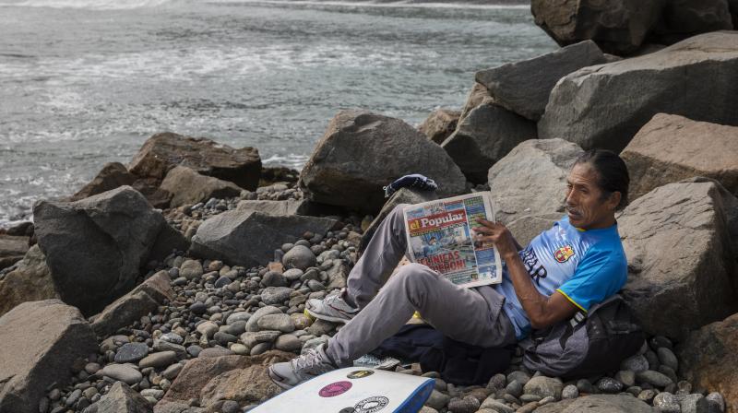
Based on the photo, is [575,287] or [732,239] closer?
[575,287]

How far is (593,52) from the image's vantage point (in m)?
9.20

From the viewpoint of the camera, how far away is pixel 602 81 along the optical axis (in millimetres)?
7914

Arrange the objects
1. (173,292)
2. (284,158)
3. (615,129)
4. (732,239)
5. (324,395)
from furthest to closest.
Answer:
(284,158)
(615,129)
(173,292)
(732,239)
(324,395)

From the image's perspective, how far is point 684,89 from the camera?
7.80 metres

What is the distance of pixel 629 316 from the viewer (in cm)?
445

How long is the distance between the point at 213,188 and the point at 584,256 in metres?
6.25

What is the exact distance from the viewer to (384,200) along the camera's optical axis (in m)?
7.61

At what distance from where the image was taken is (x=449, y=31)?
114 feet

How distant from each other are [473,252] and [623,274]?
3.00 feet

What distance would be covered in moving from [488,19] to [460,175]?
34.2 m

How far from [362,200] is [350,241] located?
0.61 metres

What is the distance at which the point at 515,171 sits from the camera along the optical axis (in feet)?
23.6

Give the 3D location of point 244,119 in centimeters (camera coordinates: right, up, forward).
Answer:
(-277, 195, 1758)

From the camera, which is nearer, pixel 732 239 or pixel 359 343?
pixel 359 343

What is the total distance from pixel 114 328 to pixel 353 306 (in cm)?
190

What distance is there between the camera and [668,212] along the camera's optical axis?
16.9 feet

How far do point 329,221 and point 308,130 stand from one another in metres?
9.14

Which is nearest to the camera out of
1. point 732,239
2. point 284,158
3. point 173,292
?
point 732,239

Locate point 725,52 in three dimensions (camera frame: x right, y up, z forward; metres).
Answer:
(3.64, 1.58, 8.02)

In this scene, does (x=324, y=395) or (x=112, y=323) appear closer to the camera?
(x=324, y=395)

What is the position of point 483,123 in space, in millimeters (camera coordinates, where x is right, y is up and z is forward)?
(1330, 967, 9109)

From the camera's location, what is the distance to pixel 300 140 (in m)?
15.6
